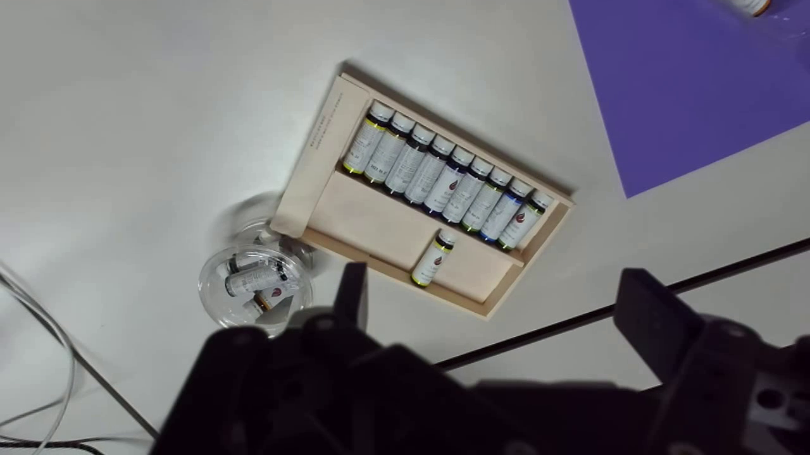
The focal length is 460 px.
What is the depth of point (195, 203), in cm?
51.6
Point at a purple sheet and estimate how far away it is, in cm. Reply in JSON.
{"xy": [683, 95], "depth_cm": 47.8}
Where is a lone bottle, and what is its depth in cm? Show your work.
Pixel: (432, 262)
Edge pixels: (415, 285), (450, 233)
Apparent size = sqrt((450 - 415)^2 + (285 - 233)^2) = 63 px
Actual size: about 7.6 cm
Depth = focal length * actual size / apparent size = 460 * 7.6 / 63 = 55.5 cm
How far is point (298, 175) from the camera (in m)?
0.478
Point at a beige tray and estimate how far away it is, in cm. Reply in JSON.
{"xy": [316, 158], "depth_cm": 47.0}
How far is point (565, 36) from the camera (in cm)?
44.9
